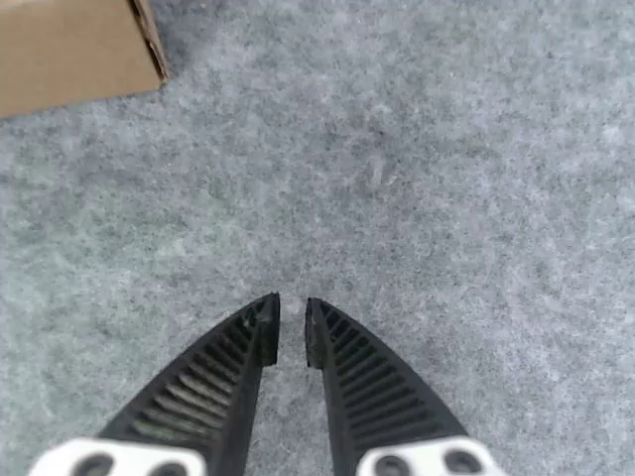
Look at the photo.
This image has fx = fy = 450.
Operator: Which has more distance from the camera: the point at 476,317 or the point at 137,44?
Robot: It would be the point at 476,317.
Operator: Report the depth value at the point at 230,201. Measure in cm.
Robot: Its depth is about 19.9 cm.
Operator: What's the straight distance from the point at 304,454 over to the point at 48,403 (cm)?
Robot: About 10.8 cm, straight-line.
